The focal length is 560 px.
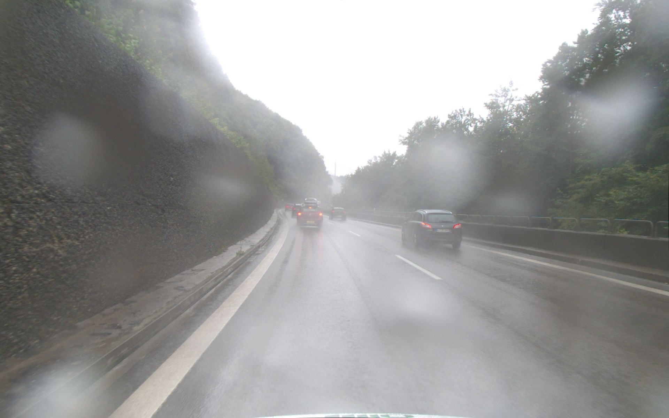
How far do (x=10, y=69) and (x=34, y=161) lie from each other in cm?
106

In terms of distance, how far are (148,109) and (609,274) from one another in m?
11.1

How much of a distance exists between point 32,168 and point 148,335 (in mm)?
2144

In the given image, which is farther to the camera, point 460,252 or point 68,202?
point 460,252

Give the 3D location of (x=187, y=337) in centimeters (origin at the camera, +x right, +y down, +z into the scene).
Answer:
(-179, 148, 661)

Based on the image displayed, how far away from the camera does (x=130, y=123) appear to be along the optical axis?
10516mm

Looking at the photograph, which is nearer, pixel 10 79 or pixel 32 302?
pixel 32 302

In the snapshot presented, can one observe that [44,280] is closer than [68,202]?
Yes

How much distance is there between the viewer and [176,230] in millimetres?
11611

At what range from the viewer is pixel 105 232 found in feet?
25.6

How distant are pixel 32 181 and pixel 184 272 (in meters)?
5.66

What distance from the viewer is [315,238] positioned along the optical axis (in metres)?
36.2

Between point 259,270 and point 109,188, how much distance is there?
5.30 meters

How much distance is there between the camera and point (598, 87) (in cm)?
3677

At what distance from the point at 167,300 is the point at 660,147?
2981 centimetres

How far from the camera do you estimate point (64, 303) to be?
6.30m

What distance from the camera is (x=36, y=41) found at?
7.18m

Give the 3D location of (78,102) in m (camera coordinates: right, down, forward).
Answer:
(-3.78, -1.42, 8.14)

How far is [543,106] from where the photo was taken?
2072 inches

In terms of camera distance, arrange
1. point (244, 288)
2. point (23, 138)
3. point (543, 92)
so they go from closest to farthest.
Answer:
point (23, 138) → point (244, 288) → point (543, 92)

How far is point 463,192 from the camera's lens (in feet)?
226

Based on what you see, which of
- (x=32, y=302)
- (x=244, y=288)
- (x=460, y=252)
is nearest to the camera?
(x=32, y=302)

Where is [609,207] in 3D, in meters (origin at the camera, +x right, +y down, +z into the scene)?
(13.21, 0.07, 27.57)
